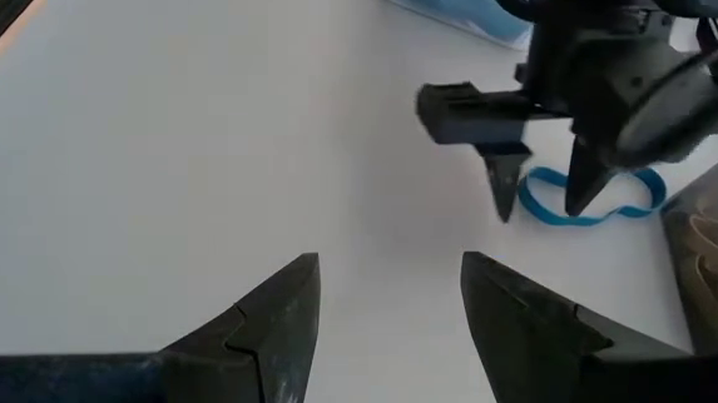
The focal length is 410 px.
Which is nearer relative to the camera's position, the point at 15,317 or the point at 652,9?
the point at 652,9

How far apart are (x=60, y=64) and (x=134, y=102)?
6.8 centimetres

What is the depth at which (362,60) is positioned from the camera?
15.37 inches

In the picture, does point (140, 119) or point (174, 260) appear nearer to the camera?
point (174, 260)

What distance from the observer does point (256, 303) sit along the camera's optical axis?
2.94 inches

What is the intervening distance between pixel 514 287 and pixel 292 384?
48mm

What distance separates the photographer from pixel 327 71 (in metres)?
0.37

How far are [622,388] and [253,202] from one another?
0.878 feet

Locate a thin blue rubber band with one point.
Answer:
[593,207]

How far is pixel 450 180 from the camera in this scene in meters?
0.34

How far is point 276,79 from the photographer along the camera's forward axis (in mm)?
355

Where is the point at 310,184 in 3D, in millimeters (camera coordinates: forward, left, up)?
(312, 37, 13)

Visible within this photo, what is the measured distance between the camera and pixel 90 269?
0.25 metres

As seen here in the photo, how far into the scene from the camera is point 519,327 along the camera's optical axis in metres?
0.08

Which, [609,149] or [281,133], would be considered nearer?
[609,149]

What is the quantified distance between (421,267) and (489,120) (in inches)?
4.70

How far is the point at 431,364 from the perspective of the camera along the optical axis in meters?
0.27

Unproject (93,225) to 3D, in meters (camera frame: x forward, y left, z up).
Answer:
(0.261, 0.173, -0.016)
